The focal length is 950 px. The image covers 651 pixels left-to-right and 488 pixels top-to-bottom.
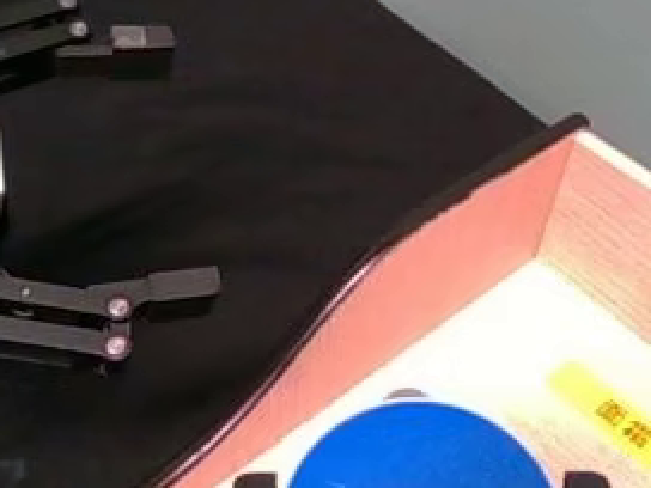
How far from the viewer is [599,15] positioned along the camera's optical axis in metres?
0.447

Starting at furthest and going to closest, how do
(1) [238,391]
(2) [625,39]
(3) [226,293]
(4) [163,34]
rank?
(2) [625,39] → (3) [226,293] → (1) [238,391] → (4) [163,34]

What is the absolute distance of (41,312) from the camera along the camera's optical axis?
0.788ft

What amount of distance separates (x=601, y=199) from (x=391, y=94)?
9.68 inches

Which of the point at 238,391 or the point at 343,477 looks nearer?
the point at 343,477

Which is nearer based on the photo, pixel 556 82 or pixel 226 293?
pixel 226 293

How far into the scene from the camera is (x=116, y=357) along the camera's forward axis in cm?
23.7

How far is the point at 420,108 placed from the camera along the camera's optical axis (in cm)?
50.0

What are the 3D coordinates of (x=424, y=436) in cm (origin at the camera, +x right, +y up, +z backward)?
(1.7, -3.3, -16.4)

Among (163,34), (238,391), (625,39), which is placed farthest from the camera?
(625,39)

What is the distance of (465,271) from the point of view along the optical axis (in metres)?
0.275

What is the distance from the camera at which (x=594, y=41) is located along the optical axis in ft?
1.496

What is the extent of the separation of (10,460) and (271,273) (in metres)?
0.130

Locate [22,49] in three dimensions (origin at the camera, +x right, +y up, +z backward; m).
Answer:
(-0.084, 0.054, -0.265)

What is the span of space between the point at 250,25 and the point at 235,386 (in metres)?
0.252

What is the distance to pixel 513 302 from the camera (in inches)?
11.59

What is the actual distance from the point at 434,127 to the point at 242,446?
0.282 meters

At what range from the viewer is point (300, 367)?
24.0cm

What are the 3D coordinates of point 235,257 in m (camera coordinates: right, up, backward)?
(-0.039, -0.006, -0.417)

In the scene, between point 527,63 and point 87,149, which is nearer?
point 87,149

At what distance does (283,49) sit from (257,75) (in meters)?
0.030

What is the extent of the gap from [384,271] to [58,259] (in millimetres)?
212

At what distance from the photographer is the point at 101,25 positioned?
0.534m
